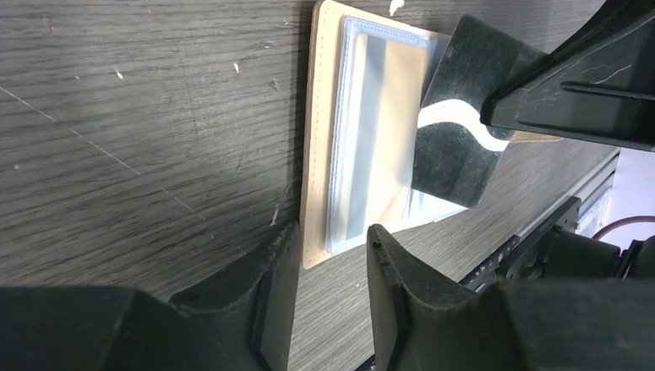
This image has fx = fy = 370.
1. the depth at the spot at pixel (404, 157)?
17.9 cm from the camera.
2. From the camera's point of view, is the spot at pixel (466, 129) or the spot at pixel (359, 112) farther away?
The spot at pixel (466, 129).
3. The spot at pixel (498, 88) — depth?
About 17.9 cm from the camera.
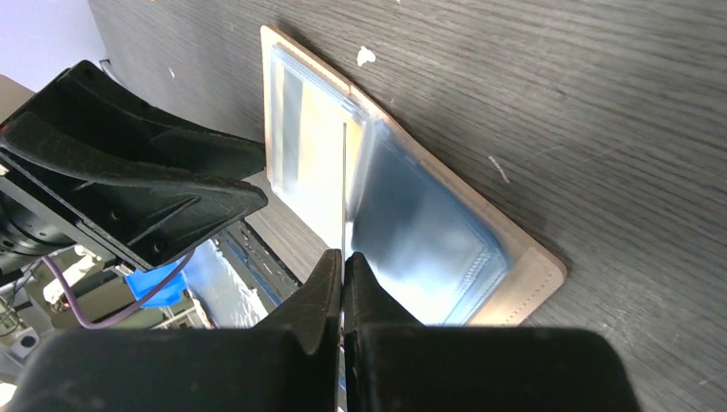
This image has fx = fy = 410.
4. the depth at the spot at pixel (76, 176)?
18.5 cm from the camera.
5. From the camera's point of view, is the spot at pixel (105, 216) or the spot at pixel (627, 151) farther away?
The spot at pixel (105, 216).
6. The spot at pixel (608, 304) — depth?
About 11.4 cm from the camera.
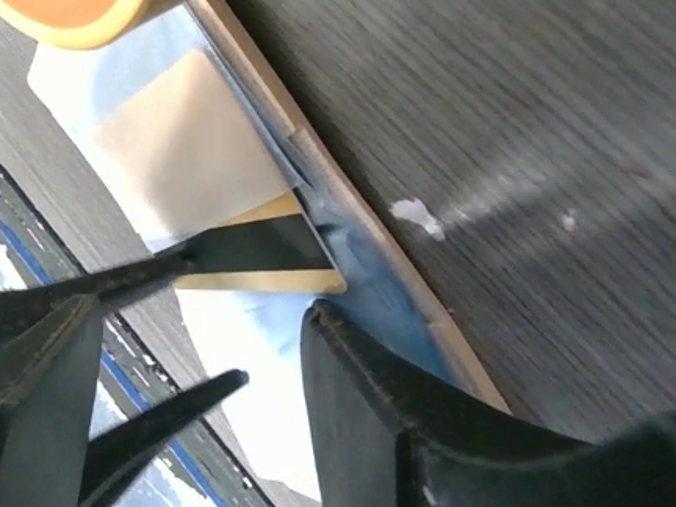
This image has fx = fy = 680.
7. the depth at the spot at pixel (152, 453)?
16.3 cm from the camera.
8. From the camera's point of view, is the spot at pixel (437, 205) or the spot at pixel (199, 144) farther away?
The spot at pixel (199, 144).
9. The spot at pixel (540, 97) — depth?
About 9.0 cm from the camera.
